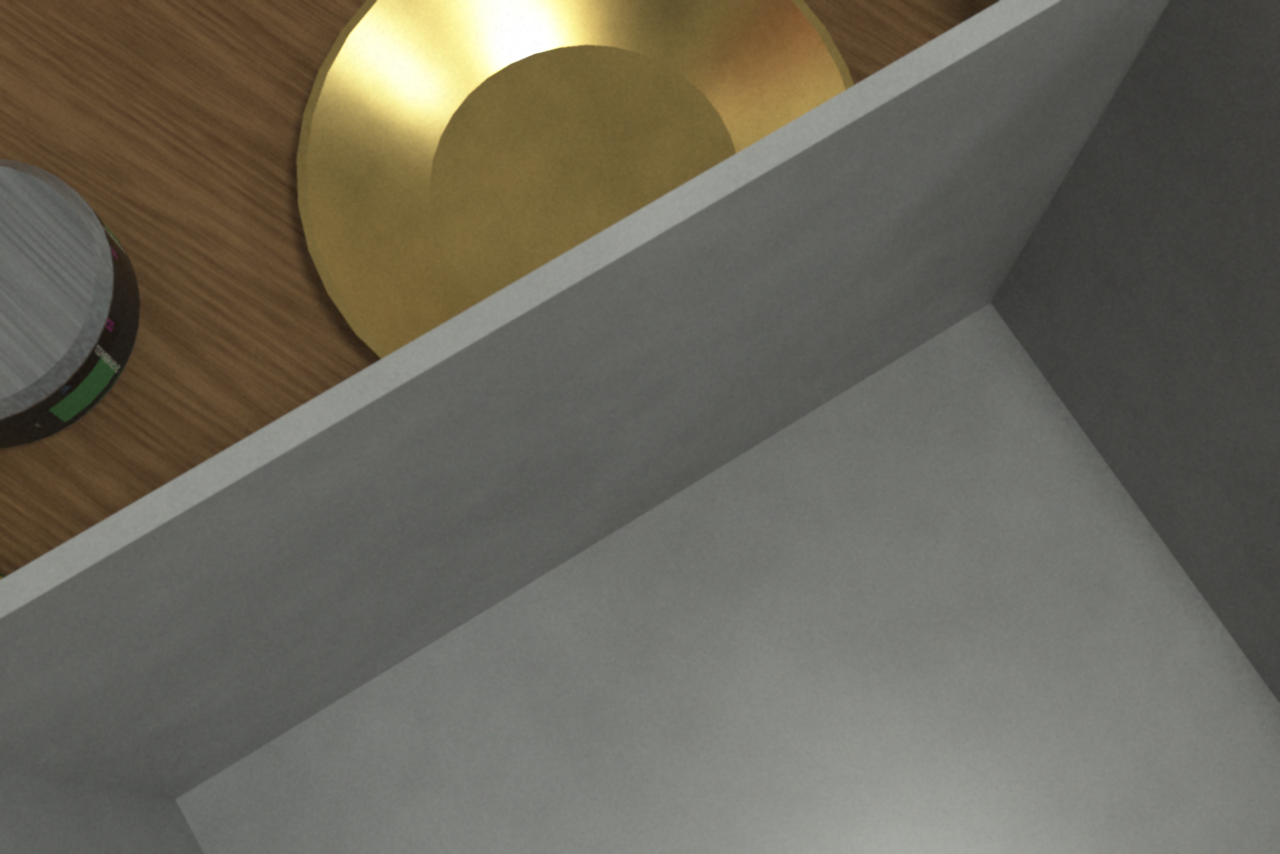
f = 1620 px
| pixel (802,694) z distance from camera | 47.7 centimeters. |
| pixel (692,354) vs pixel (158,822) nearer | Pixel (692,354). |
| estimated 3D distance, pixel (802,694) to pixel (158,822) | 18.4 centimeters. |
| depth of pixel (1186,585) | 48.5 centimeters. |
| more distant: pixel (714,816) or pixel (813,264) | Pixel (714,816). |
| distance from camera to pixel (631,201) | 51.8 centimeters. |
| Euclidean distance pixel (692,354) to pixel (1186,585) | 20.4 centimeters. |
